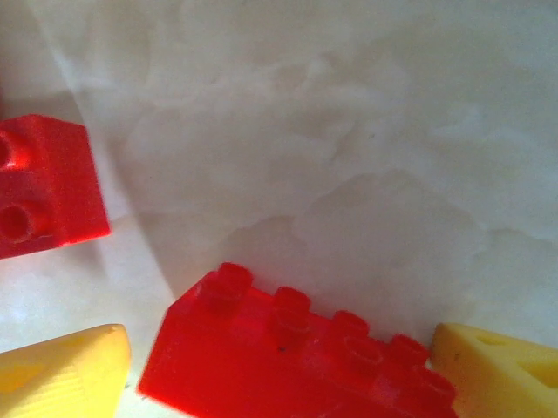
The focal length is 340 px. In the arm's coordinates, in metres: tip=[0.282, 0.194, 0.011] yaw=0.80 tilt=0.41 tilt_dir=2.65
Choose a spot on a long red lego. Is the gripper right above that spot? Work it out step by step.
Long red lego: at (296, 357)
Where the gripper would land: (281, 342)
Gap right in the picture ≈ 0.006 m
Gap up in the picture ≈ 0.006 m (as if seen from straight overhead; perspective puts the point's pixel below the landing spot)
Picture right, in the arm's axes = (cos(yaw), sin(yaw)) = (cos(0.80), sin(0.80)) = (0.697, 0.717)
Picture up, in the arm's axes = (-sin(yaw), cos(yaw)) = (-0.717, 0.697)
Move = gap right × picture right + gap up × picture up = 0.006 × (0.697, 0.717) + 0.006 × (-0.717, 0.697) = (0.000, 0.008) m
Target = tip + move = (0.282, 0.194) + (0.000, 0.008) = (0.282, 0.202) m
Distance to move = √(0.000² + 0.008²) = 0.008 m
Lined up (within 0.02 m)? 0.008 < 0.02, so yes
